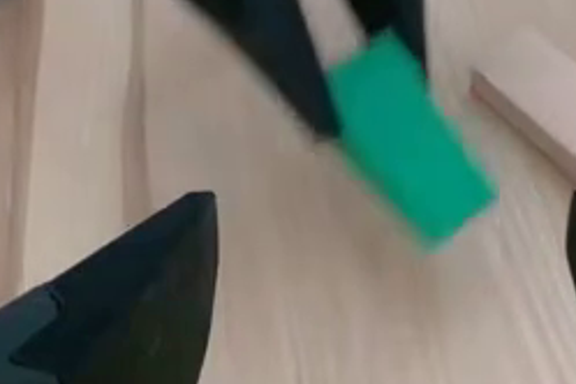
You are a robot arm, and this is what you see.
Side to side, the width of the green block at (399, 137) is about 30 millimeters.
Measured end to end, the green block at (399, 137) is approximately 59 millimeters.
